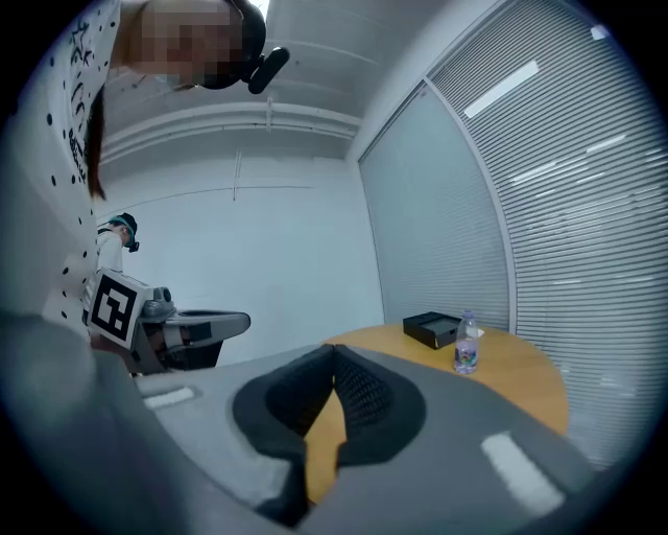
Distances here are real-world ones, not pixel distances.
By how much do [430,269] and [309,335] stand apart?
1199 millimetres

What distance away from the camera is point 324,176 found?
1.776 meters

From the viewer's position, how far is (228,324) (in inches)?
6.11

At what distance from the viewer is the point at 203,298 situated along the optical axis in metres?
1.168

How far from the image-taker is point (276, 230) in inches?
58.57

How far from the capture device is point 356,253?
172.2 cm

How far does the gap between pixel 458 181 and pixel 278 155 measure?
1.873 metres

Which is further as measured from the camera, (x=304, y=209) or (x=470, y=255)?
(x=304, y=209)

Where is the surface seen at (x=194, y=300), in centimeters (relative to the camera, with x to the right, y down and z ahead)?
(-128.1, 33.0, 113.7)

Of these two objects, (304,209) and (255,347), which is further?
(304,209)

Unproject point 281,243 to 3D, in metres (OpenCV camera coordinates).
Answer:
(-0.524, -0.198, 1.483)

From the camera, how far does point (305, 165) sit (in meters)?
1.718

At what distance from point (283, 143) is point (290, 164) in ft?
1.234

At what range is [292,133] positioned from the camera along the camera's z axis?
5.711 feet

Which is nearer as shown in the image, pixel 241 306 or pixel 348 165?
pixel 241 306

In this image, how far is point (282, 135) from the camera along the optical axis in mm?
1683

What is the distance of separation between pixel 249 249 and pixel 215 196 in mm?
699

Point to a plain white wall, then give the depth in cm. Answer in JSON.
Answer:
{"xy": [272, 252], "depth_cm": 144.5}
